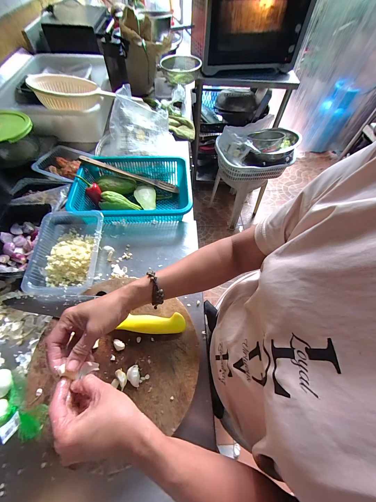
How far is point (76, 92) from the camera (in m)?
0.64
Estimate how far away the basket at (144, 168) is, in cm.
58.8
